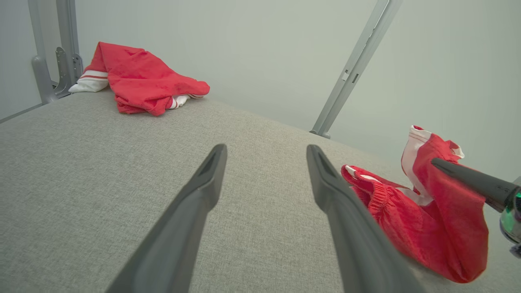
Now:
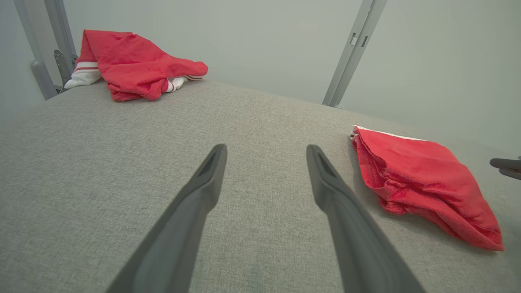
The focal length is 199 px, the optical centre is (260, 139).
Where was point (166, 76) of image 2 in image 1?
[172, 94]
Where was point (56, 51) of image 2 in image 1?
[58, 48]
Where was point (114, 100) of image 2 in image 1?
[120, 112]
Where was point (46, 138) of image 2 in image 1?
[52, 143]
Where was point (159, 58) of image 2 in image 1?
[166, 76]
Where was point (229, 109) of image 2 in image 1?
[227, 131]
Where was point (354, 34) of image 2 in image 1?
[346, 71]
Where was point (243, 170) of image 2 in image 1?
[236, 193]
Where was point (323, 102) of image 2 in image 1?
[312, 131]
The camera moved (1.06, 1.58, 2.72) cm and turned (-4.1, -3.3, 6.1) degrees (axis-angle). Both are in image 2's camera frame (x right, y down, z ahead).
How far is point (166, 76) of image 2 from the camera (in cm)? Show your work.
Same point in image 1: (172, 94)
Lens distortion: small
Corrected for the turn = (172, 94) rotated by (4.1, 3.3, -6.1) degrees = (179, 89)
Shift in x = 179 - 166 = 13 px
Pixels from centre = 179 - 260 = -81 px
Depth = (focal length · move right - pixels from centre · move ahead) / shift = (199 · 1.06 - (-81) · 2.72) / 13 = (210.94 - (-220.32)) / 13 = 431.26 / 13 = 33.2 cm
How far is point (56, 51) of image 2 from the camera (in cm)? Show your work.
Same point in image 1: (58, 48)
Lens distortion: too large to triangulate
Depth by eye ≈ 69.6 cm
